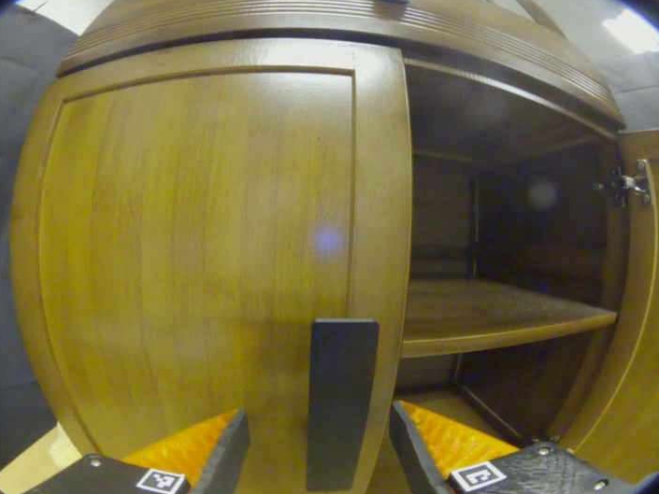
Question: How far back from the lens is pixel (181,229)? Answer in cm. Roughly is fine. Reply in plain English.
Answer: Seen from the camera, pixel (181,229) lies at a depth of 14 cm.

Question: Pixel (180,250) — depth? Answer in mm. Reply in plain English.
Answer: Along the camera's viewing axis, pixel (180,250) is 136 mm out.

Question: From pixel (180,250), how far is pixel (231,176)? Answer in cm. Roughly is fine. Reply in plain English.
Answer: The Euclidean distance from pixel (180,250) to pixel (231,176) measures 5 cm.

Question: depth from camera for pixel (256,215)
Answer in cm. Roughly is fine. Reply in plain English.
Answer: Relative to the camera, pixel (256,215) sits at a depth of 14 cm.

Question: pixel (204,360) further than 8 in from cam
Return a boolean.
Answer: False

